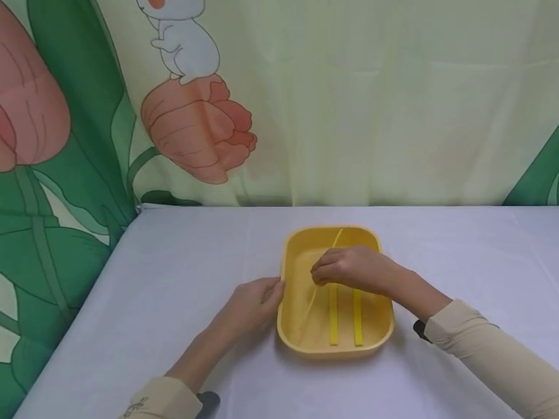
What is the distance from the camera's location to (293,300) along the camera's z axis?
0.56m

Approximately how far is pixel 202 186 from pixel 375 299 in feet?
1.50

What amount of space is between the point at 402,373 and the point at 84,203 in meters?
0.61

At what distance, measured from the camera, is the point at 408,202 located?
745 millimetres

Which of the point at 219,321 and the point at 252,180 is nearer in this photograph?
the point at 219,321

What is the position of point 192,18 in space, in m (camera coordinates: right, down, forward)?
(-0.126, -0.316, 0.550)

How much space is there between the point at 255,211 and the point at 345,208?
7.68 inches

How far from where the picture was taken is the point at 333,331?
523mm

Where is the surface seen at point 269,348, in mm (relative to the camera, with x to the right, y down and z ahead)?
(-13, 230, 522)

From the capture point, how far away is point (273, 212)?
2.500ft

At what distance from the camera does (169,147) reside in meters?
0.68

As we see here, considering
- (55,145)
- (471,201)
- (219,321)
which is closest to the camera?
(219,321)

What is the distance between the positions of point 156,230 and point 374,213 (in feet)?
1.47

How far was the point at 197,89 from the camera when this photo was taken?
0.63m

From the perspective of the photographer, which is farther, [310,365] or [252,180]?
[252,180]

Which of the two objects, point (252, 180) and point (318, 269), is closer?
point (318, 269)

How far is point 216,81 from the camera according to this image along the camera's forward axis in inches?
24.47

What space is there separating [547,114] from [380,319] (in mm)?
496

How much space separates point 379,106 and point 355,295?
0.36 metres

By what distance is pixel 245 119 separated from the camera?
0.67 m

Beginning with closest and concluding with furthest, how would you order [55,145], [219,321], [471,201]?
[219,321], [55,145], [471,201]

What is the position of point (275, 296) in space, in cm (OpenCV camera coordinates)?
(-0.4, 13.9, 50.2)

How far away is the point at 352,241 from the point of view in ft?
1.87
